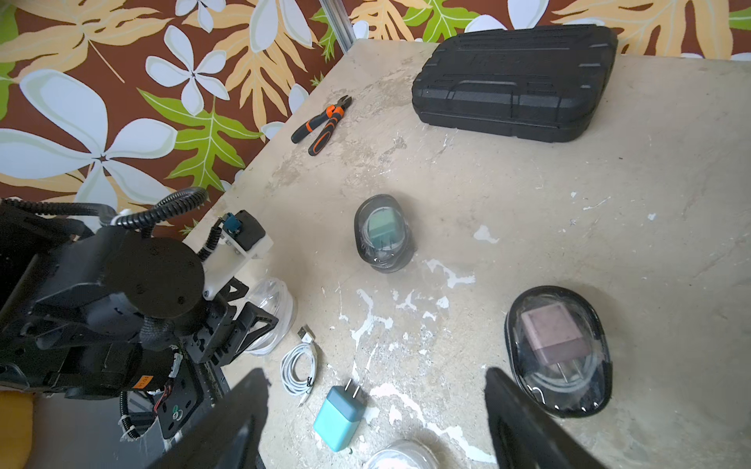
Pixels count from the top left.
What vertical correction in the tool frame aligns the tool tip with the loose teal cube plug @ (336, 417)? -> down: 20.8 cm
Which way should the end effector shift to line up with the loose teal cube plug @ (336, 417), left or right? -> left
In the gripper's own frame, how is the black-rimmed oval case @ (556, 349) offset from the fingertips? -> right: 16.3 cm, down: 10.5 cm, forward: 10.8 cm
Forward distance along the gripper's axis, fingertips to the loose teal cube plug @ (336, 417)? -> 11.0 cm
